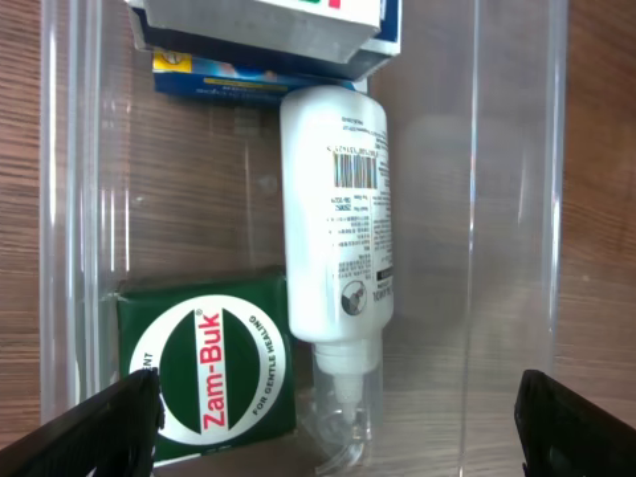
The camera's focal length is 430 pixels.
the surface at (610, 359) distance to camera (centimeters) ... 29
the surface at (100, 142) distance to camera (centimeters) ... 17
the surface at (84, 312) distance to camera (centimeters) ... 17
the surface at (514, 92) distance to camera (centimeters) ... 25
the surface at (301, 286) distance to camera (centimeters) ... 16
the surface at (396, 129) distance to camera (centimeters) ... 22
